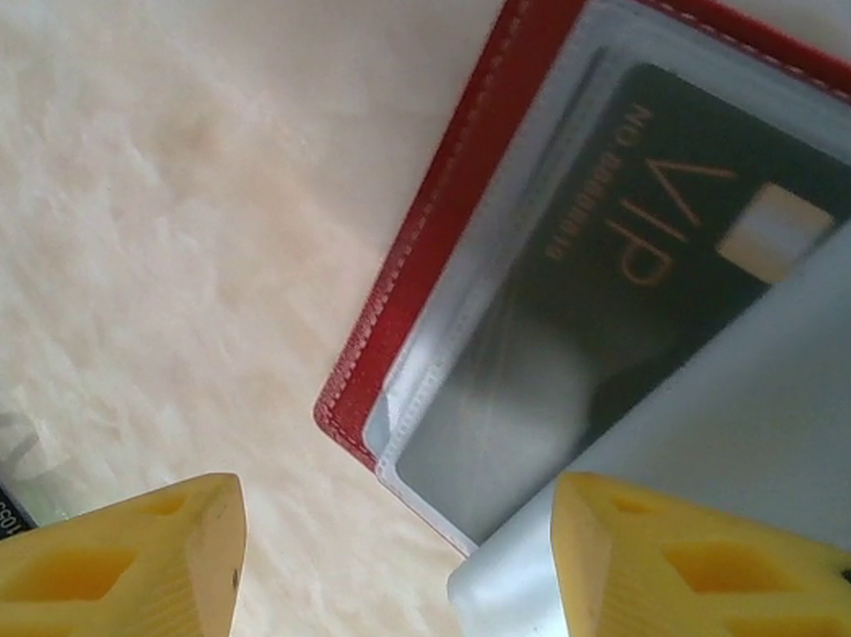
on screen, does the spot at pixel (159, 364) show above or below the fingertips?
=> above
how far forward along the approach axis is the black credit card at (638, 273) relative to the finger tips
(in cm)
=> 1.2 cm
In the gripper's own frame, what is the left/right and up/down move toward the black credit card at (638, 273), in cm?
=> right by 3.4 cm and up by 3.1 cm
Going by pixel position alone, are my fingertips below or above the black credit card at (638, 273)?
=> below
